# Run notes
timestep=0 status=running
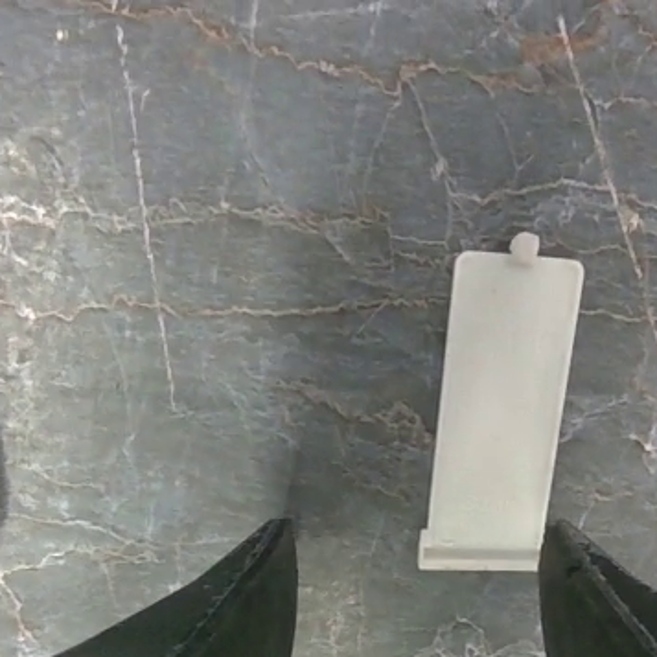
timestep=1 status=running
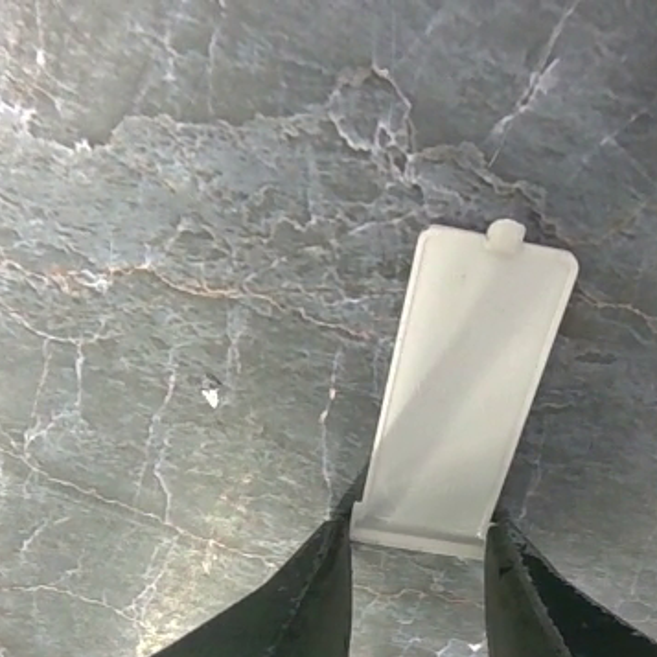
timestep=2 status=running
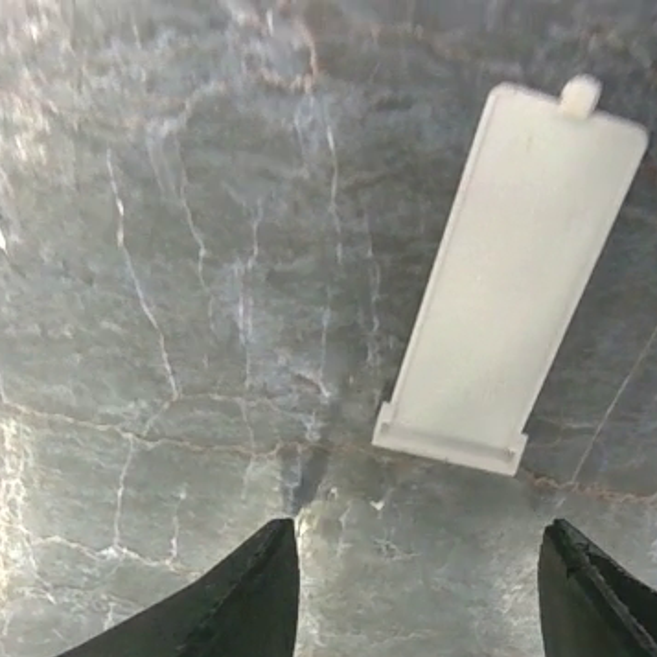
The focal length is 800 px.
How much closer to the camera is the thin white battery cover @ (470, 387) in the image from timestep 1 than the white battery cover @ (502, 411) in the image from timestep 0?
2.1 cm.
